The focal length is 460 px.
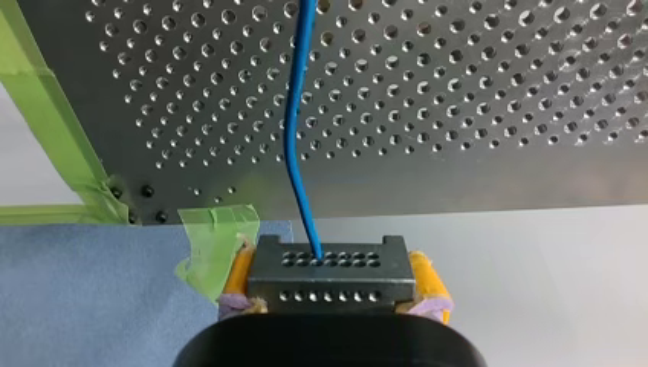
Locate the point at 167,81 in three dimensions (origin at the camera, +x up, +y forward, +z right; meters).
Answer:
(0.081, 0.327, -0.112)

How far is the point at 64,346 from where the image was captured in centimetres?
57.8

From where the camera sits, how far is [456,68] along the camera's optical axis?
29.9 centimetres

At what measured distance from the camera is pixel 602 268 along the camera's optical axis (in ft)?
1.432

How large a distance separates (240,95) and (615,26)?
0.788 feet

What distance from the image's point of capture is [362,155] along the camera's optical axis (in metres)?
0.351

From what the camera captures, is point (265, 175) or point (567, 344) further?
point (567, 344)

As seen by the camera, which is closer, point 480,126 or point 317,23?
point 317,23

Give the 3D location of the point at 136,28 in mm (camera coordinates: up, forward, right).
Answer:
(109, 300, -123)

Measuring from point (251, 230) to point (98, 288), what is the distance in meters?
0.268

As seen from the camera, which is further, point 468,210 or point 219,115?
point 468,210

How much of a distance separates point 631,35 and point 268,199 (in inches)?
10.93

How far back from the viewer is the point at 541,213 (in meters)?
0.402

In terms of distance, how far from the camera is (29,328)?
1.865 ft

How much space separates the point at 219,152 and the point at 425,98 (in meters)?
0.162

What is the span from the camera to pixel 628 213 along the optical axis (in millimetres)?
391

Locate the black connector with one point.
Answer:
[329, 274]

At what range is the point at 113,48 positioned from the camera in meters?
0.311
